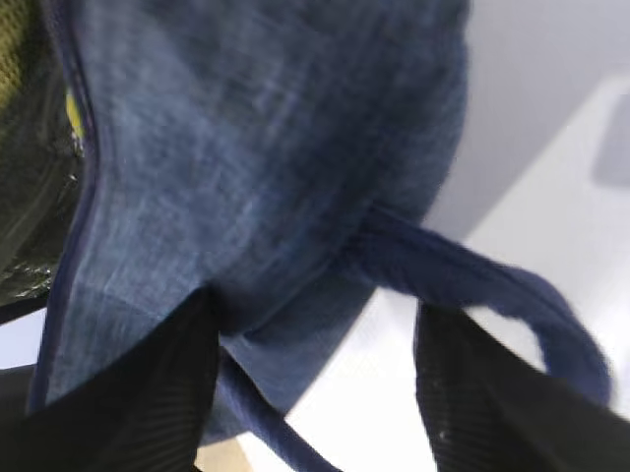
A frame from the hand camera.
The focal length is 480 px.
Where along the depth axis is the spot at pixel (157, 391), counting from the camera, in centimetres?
7.8 centimetres
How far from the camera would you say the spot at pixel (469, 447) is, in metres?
0.080 metres
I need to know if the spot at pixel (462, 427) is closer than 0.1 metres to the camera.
yes
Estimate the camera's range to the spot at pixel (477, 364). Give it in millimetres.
82 millimetres
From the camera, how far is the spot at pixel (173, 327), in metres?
0.095 metres
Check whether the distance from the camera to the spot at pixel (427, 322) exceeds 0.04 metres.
yes
